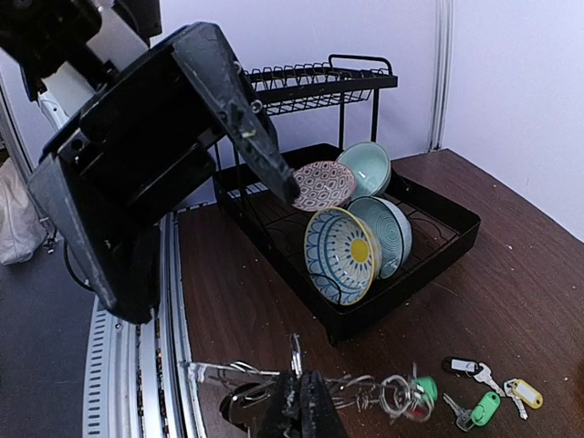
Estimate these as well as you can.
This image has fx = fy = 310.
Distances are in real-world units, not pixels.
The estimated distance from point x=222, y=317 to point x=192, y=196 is 13.0 in.
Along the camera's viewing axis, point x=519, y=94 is 19.8 in out.
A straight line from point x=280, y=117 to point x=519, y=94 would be 20.6 in long.
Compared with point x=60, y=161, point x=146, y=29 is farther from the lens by 2.3 in.
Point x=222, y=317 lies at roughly 15.5 in from the camera.
